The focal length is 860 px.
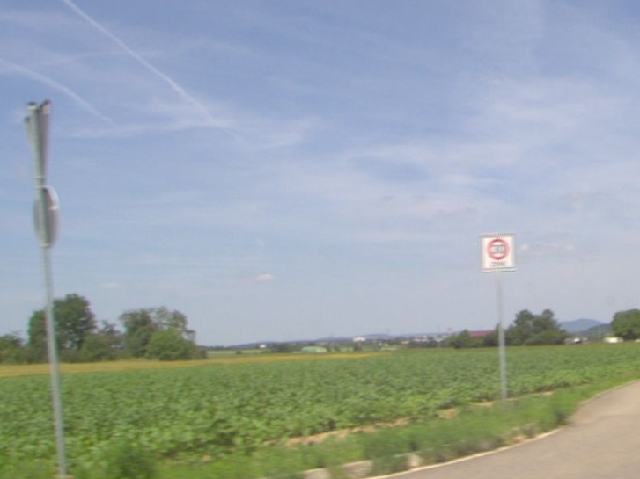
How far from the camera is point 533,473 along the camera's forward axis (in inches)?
372

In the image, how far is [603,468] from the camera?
9654mm

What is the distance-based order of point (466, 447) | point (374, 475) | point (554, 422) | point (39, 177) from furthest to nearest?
point (554, 422) > point (466, 447) > point (374, 475) > point (39, 177)

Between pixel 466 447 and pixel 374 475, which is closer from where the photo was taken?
pixel 374 475

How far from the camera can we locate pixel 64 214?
29.7 feet

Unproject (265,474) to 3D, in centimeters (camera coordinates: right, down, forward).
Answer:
(-59, 245, 936)

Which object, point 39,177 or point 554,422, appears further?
point 554,422

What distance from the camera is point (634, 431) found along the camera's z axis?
13.6 metres

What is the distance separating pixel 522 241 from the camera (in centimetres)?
1579

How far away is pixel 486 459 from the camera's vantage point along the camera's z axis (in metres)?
10.9

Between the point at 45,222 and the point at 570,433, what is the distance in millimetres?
8775

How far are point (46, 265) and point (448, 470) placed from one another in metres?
4.86

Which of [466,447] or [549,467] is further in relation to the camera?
[466,447]

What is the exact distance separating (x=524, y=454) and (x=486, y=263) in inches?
208

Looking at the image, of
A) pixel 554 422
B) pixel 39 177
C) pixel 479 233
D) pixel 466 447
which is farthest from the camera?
pixel 479 233

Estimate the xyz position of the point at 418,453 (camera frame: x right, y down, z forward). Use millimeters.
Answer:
(1242, 2605, 10739)

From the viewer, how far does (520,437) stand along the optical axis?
12462 millimetres

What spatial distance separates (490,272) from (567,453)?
5.34 meters

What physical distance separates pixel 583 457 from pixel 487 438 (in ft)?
5.01

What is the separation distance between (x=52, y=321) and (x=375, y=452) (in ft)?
12.9

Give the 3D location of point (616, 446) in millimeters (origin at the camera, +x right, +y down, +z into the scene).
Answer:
(4211, 2799, 11624)

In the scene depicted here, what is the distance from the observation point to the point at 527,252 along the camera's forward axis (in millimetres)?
15789

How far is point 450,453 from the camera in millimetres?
10909
